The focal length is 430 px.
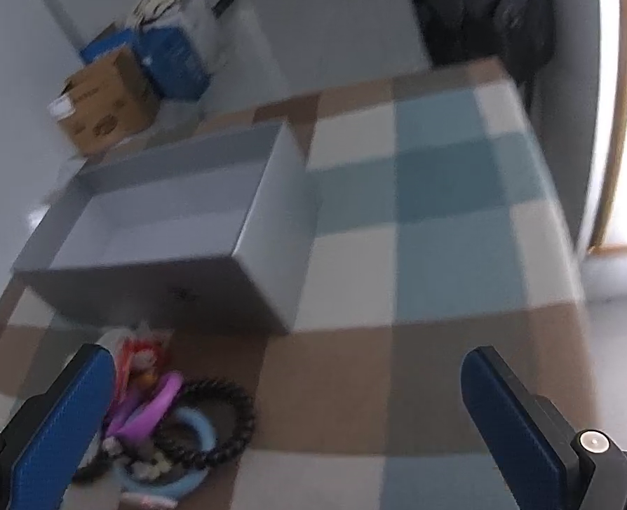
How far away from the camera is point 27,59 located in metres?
1.00

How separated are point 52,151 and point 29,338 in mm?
1091

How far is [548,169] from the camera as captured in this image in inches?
22.89

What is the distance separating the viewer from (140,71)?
1156mm

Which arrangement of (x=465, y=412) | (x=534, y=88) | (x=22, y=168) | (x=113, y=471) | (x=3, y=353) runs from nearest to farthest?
(x=465, y=412), (x=113, y=471), (x=3, y=353), (x=534, y=88), (x=22, y=168)

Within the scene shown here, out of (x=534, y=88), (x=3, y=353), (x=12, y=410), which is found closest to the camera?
(x=12, y=410)

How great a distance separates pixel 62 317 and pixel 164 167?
5.33 inches

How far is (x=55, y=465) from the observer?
0.07m

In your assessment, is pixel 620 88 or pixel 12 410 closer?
pixel 12 410

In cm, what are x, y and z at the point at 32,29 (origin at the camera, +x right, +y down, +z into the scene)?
(-87.4, -69.5, 100.4)

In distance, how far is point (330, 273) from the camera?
232mm

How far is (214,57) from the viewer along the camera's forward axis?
1.55 metres

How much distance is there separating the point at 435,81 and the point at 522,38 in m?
0.19

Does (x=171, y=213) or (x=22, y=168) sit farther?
(x=22, y=168)

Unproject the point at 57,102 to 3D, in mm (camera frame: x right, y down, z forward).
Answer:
(-734, -432, 1032)

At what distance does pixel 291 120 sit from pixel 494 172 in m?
0.18

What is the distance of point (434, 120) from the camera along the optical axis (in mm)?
284

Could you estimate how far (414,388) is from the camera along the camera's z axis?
0.577 feet

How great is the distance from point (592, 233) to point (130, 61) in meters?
1.23

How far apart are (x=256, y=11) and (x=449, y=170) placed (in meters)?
2.14

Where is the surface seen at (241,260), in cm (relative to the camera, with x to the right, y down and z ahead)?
(-2.9, 0.2, 17.5)

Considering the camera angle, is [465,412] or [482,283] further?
[482,283]

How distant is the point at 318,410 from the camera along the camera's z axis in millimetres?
185
